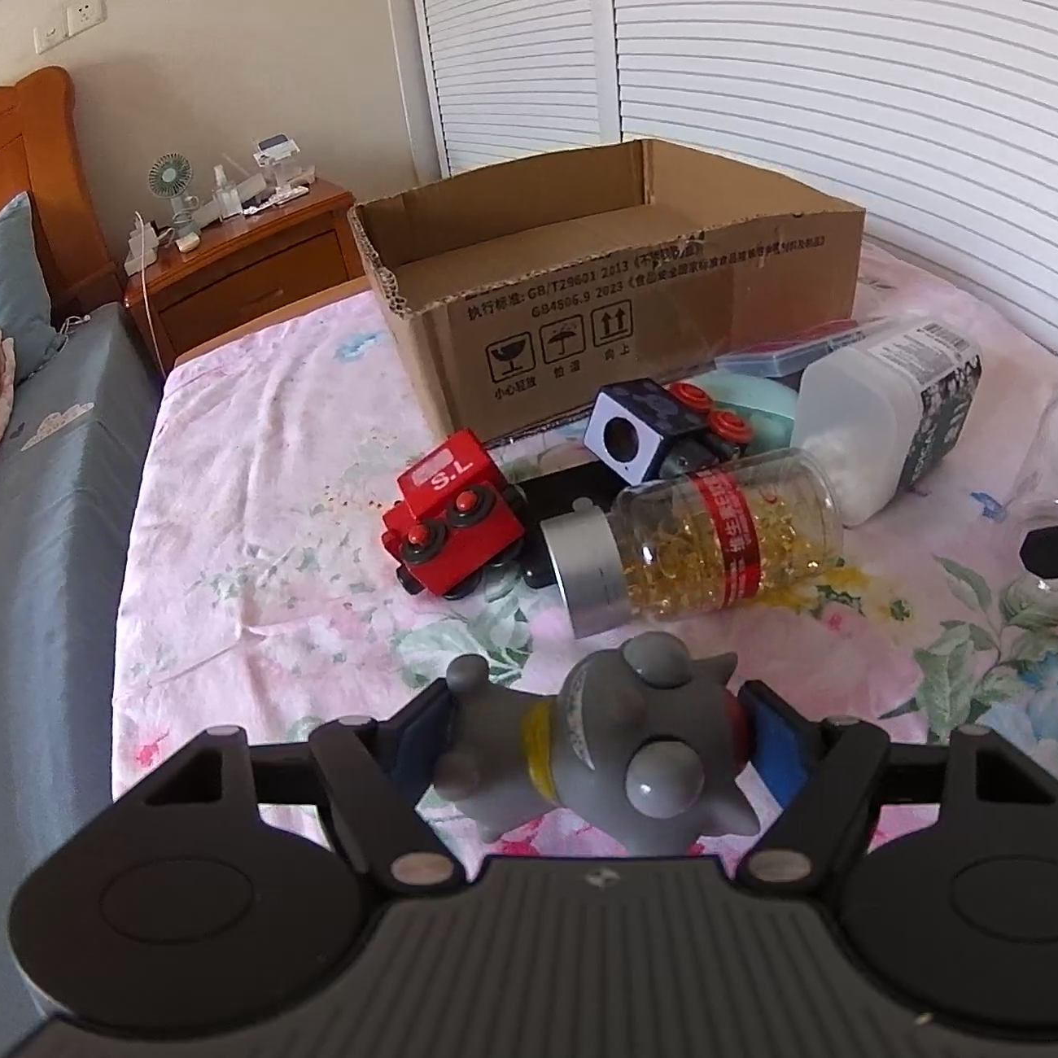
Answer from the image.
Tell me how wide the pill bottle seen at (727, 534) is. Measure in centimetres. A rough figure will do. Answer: 4 cm
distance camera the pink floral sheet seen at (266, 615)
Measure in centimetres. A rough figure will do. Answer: 22 cm
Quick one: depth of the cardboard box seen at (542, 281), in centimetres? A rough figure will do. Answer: 22 cm
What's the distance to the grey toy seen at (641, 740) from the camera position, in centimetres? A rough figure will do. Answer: 12 cm
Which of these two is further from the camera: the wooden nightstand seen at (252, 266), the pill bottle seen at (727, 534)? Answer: the wooden nightstand
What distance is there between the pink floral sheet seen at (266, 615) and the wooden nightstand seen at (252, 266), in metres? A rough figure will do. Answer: 1.00 m
